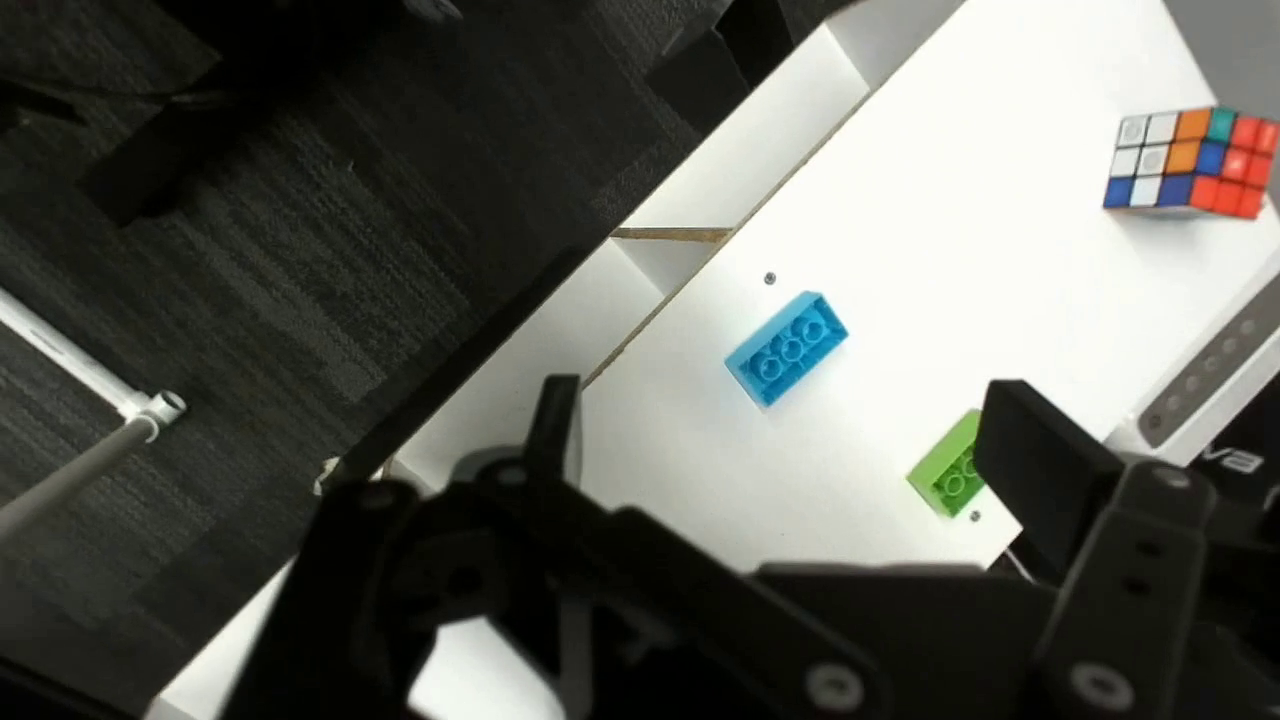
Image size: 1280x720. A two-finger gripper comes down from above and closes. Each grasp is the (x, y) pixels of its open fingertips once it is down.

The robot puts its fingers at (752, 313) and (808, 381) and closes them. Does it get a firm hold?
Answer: Yes

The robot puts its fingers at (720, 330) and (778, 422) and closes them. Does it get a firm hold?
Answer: Yes

